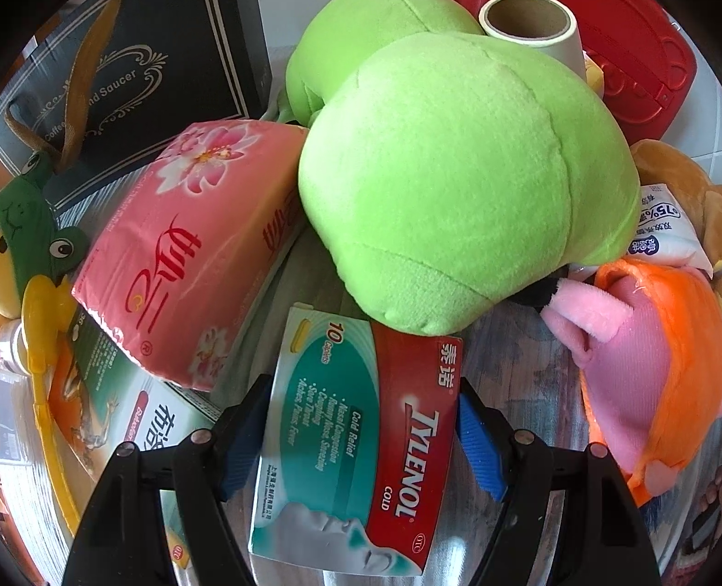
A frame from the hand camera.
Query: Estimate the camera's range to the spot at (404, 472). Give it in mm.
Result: 84mm
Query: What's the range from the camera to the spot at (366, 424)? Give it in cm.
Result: 9.0cm
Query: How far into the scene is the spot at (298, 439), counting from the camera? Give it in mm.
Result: 85mm
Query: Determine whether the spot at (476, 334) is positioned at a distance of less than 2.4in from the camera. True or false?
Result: false
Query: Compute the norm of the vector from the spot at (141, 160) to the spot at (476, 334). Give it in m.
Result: 0.262m
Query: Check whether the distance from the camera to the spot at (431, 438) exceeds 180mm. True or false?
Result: false
